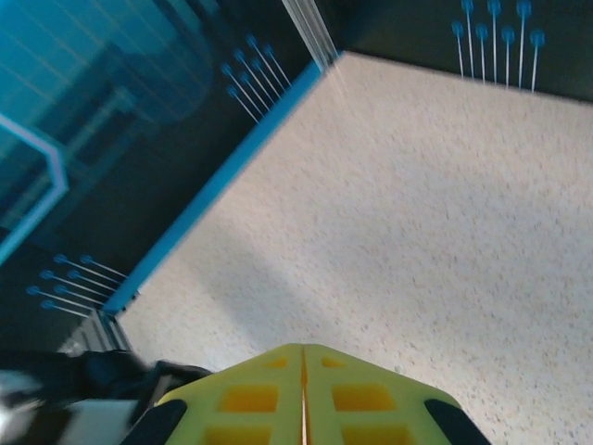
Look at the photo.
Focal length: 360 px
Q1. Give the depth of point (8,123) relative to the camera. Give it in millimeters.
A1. Its depth is about 522 millimeters.

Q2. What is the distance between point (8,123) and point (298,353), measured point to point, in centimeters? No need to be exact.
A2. Around 63 centimeters.

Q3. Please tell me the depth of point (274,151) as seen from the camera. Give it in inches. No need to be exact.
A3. 28 inches from the camera.

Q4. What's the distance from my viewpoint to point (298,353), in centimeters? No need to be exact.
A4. It's about 8 centimeters away.

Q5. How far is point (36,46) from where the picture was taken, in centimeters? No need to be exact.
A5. Around 50 centimeters.

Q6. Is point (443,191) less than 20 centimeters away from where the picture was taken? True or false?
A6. False.

